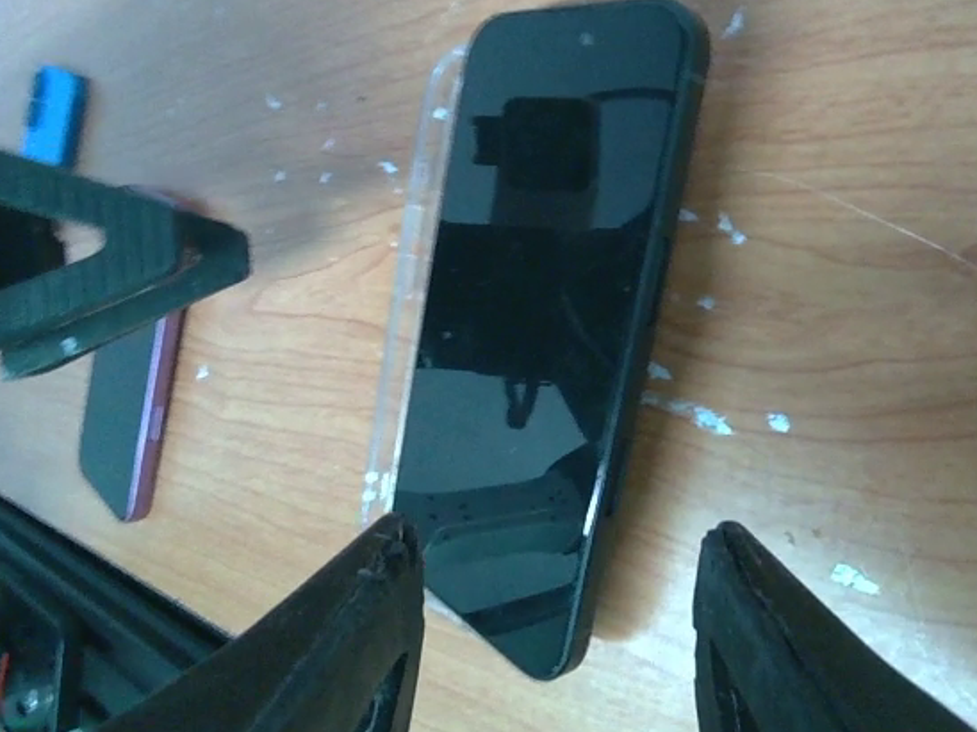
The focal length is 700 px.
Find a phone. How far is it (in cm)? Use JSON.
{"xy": [580, 97], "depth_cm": 15.0}
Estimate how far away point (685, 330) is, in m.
0.156
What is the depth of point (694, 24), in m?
0.138
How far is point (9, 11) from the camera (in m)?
0.493
